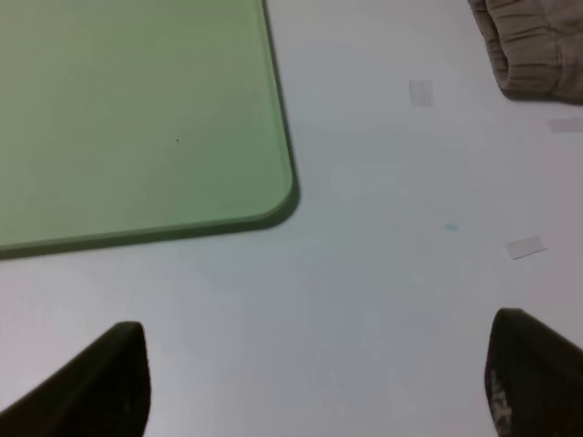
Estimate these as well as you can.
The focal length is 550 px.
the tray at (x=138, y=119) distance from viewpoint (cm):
44.7
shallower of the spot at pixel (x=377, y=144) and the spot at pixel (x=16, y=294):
spot at pixel (x=16, y=294)
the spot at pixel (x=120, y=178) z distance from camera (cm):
41.6
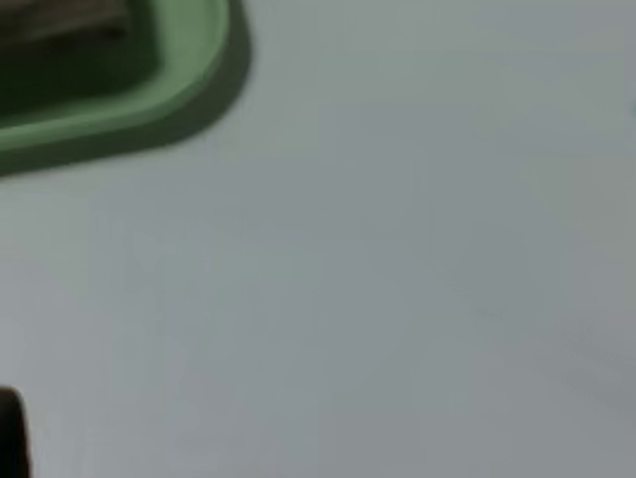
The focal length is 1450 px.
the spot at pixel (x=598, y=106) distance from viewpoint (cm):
40.2
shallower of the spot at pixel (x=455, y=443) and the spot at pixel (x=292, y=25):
spot at pixel (x=455, y=443)
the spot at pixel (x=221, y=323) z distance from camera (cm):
37.1
